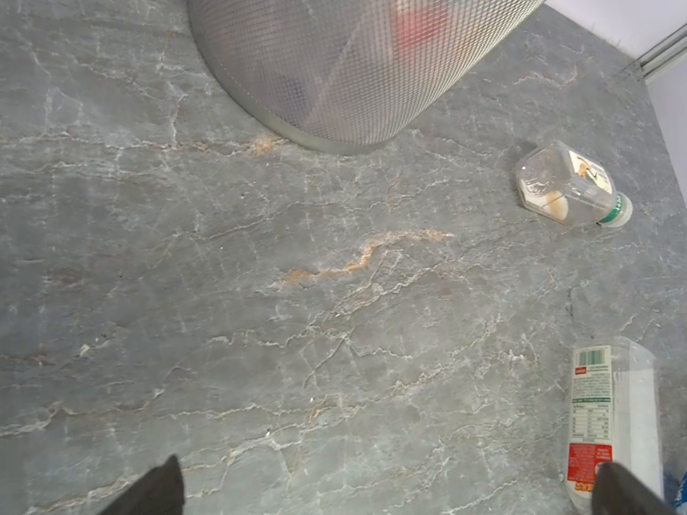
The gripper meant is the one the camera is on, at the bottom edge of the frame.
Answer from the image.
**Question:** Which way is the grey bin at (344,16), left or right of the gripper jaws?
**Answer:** left

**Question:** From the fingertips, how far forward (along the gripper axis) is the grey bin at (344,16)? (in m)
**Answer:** 0.207 m

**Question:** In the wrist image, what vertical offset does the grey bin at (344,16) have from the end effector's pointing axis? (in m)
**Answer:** 0.088 m up

